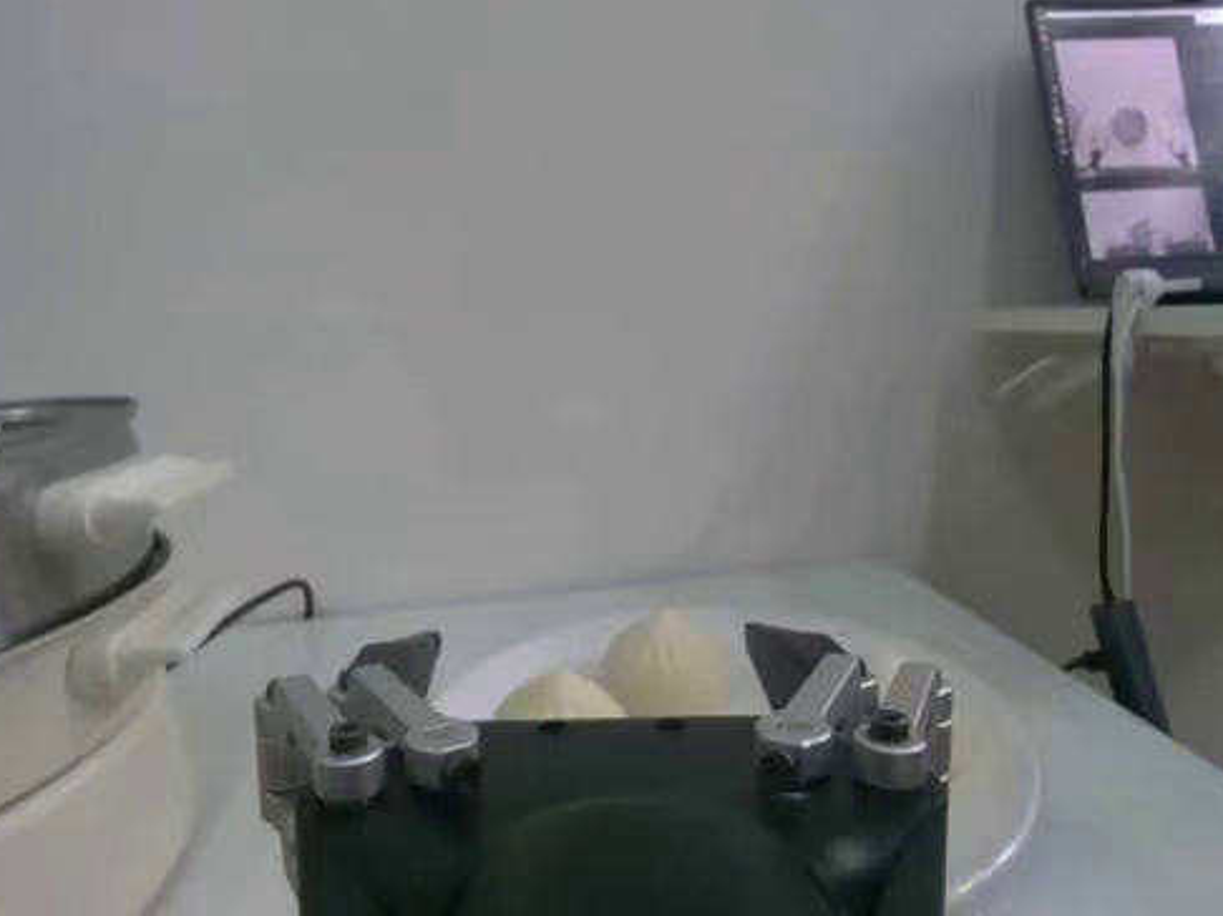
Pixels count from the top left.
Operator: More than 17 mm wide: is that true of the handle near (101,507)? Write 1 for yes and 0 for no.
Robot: 1
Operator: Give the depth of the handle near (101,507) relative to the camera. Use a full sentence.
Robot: The distance from the camera to the handle near (101,507) comes out to 306 mm.
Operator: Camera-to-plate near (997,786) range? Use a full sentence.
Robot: The estimated depth of the plate near (997,786) from the camera is 387 mm.
